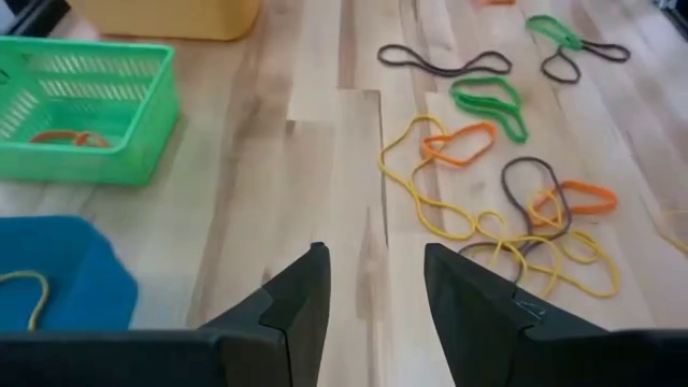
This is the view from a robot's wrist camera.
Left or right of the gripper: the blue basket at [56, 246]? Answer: left
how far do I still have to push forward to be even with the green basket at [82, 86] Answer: 8.8 in
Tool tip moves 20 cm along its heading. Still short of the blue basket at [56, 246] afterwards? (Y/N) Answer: N
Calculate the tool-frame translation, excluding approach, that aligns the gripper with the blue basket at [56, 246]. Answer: left 7.2 in, then down 1.7 in
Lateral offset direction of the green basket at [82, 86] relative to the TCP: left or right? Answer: left
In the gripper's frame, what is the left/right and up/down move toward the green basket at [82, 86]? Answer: left 9.7 in, then up 1.7 in
